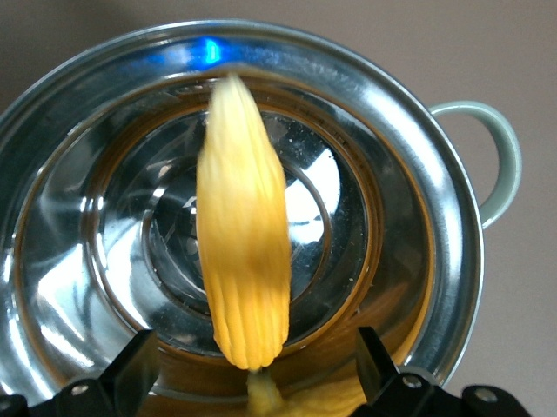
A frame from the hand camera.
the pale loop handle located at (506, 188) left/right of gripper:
Right
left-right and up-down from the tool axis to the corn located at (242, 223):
0.7 centimetres to the left, 5.4 centimetres up
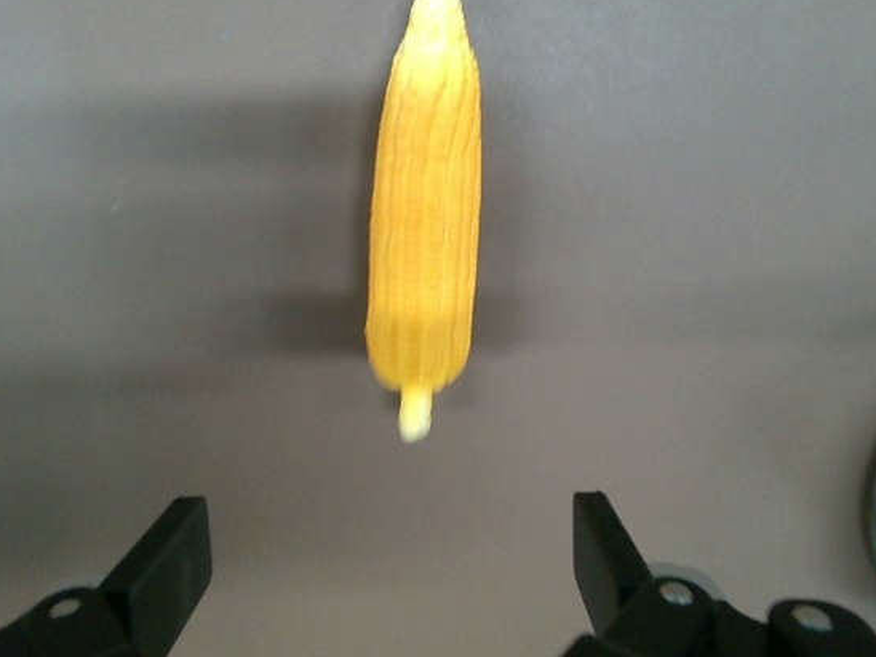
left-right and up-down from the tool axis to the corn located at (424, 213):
0.8 centimetres to the right, 7.4 centimetres up
